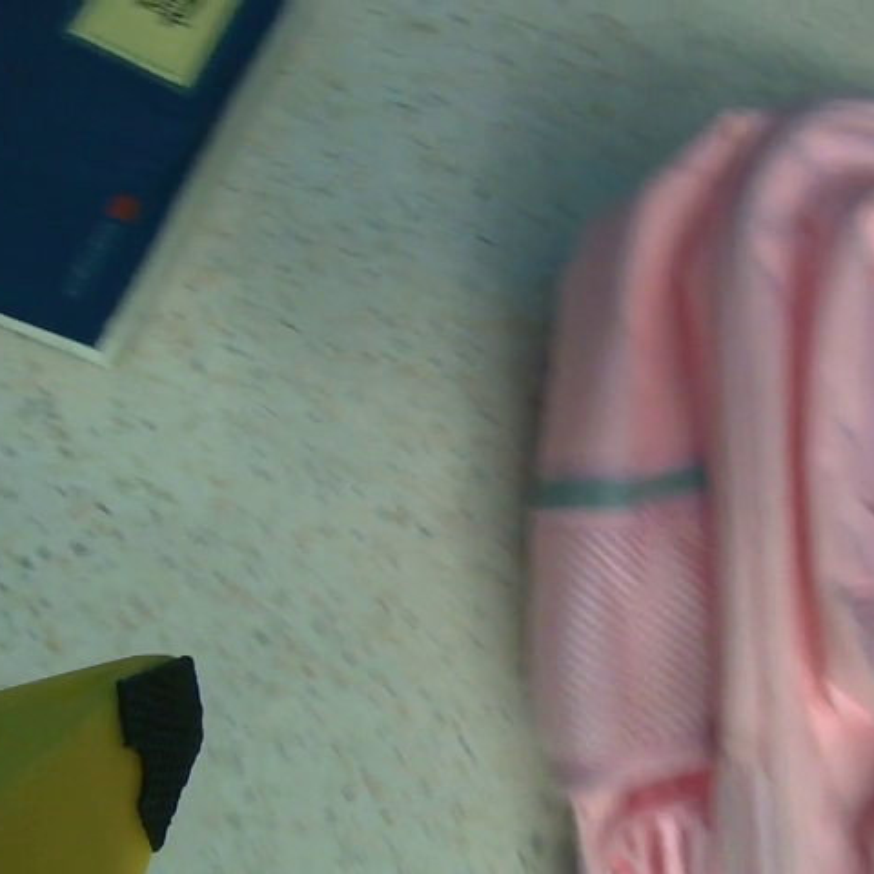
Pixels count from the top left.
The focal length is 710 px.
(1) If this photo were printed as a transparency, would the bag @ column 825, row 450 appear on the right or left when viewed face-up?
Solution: right
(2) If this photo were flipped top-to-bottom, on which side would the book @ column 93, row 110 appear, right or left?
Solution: left
